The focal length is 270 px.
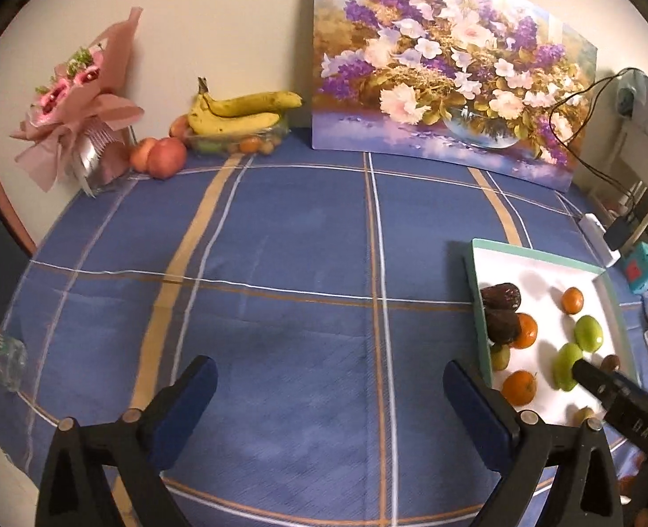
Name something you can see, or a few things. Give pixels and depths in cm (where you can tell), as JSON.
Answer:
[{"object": "flower painting", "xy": [451, 85], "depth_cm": 34.2}, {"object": "bouquet", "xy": [75, 112]}]

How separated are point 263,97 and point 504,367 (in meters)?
0.495

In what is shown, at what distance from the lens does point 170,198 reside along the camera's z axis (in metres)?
0.362

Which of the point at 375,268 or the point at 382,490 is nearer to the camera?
the point at 382,490

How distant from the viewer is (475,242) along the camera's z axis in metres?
0.277

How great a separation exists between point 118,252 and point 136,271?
0.065m

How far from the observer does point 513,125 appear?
1.192 ft

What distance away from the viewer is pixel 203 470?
15.6 cm

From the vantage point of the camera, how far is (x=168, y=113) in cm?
43.9

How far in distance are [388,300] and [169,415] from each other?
0.745ft

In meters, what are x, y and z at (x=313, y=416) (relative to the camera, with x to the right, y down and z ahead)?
(-0.008, 0.122, 0.193)

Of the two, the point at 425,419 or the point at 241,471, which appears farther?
the point at 425,419

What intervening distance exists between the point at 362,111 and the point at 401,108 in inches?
2.55

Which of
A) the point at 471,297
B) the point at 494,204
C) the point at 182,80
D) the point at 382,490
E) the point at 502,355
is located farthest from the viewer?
the point at 182,80

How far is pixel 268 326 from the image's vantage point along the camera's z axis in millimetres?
242

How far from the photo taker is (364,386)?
20.9 cm

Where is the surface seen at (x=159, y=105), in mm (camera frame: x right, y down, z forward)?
(-345, -337, 424)

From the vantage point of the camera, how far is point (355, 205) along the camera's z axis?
1.127ft
